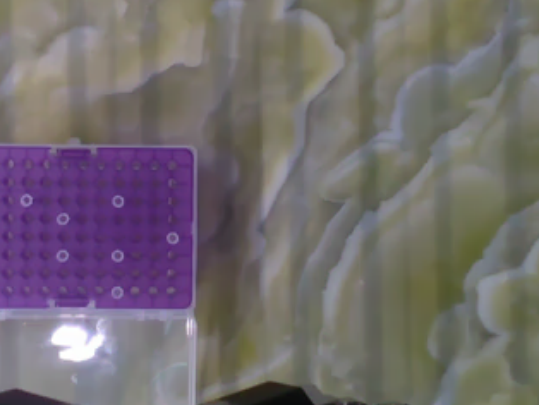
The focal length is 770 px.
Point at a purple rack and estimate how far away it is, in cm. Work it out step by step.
Position in the image: (71, 217)
Endpoints: (71, 146), (71, 306)
Apparent size = 306 − 146 = 160 px
True size ≈ 7.8 cm
Distance from the camera = focal length × true size / apparent size = 770 × 7.8 / 160 = 37.5 cm
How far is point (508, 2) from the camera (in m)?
0.43
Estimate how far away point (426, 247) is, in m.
0.42
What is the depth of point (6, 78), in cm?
42.2
